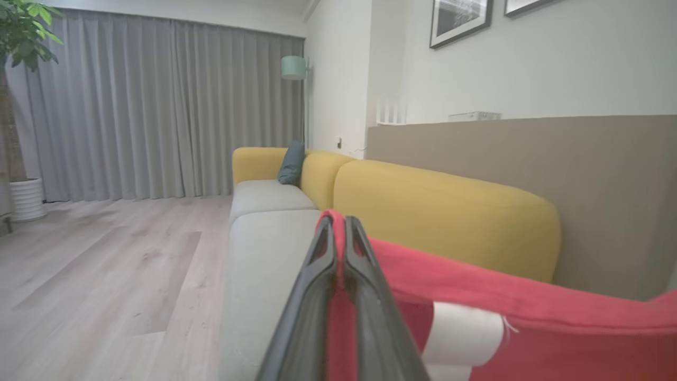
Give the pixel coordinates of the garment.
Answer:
(518, 318)

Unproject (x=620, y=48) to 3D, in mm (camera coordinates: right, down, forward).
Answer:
(888, -483, 749)

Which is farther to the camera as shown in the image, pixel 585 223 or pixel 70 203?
pixel 70 203

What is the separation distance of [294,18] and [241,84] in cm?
108.9

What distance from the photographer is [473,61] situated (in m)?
1.296

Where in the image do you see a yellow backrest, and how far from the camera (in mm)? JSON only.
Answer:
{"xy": [444, 211], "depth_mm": 759}

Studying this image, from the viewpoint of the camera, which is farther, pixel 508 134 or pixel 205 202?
pixel 205 202

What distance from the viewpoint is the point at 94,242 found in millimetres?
1869

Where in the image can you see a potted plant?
(21, 42)

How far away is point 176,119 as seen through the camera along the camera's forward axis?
313.2 centimetres

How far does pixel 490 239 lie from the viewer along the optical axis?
0.632m

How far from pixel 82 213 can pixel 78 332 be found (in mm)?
2192

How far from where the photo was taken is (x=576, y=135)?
0.683 metres

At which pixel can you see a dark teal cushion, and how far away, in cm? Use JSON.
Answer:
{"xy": [291, 162], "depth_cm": 243.0}

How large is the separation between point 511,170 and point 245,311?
944mm

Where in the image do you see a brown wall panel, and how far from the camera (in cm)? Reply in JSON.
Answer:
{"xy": [582, 174], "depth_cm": 67.3}

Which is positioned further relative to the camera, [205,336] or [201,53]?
[201,53]

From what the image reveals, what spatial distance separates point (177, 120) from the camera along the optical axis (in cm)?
313.2

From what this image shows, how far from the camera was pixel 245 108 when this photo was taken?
339.0 centimetres

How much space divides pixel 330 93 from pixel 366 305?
2.736 meters

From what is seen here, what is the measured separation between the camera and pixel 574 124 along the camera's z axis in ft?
2.244

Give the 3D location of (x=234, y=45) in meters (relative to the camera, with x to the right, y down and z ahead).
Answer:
(-1.305, -1.963, 3.188)
